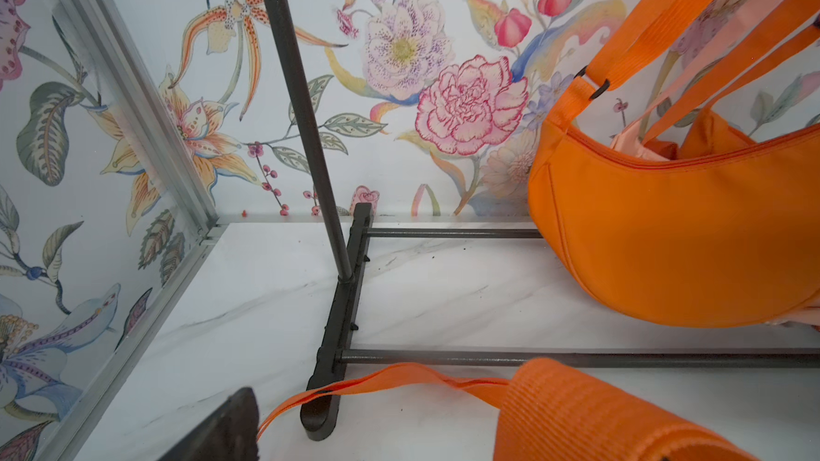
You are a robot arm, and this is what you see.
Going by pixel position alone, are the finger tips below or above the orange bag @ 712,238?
below
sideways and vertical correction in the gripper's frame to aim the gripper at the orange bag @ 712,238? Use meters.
right 0.275; down 0.049
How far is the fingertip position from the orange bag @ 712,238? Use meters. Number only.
0.338
